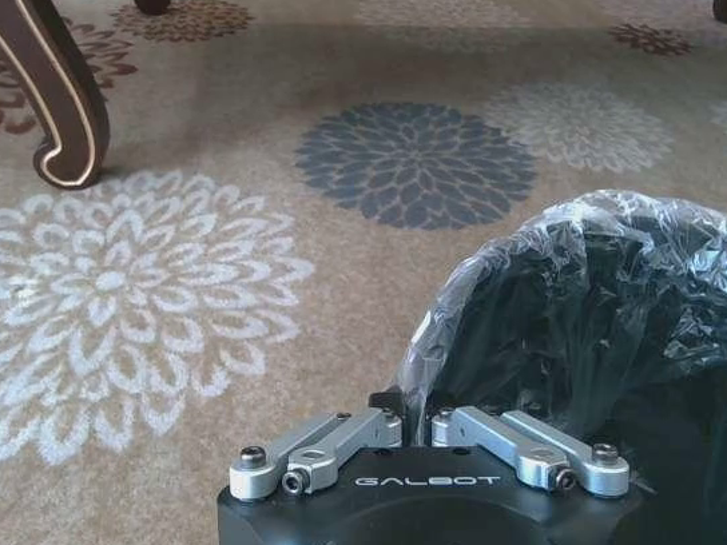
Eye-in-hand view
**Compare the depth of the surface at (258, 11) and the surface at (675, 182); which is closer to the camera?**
the surface at (675, 182)

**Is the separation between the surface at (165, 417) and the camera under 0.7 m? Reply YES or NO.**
YES

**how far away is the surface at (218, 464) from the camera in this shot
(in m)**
0.459 m

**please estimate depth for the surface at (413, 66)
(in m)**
1.100 m

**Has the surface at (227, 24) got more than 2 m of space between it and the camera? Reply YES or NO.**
NO

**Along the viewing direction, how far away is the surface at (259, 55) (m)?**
1.097 m

